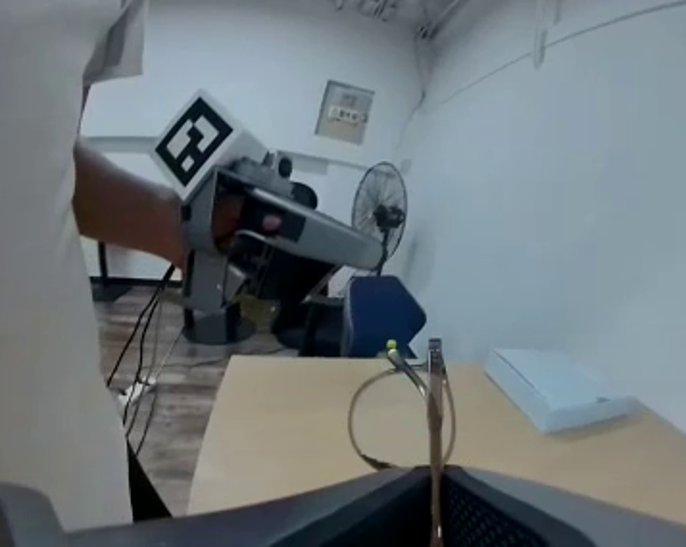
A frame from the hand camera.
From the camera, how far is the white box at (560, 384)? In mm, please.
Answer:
453
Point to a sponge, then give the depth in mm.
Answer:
Not in view.
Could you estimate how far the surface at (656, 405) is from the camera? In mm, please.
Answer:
406
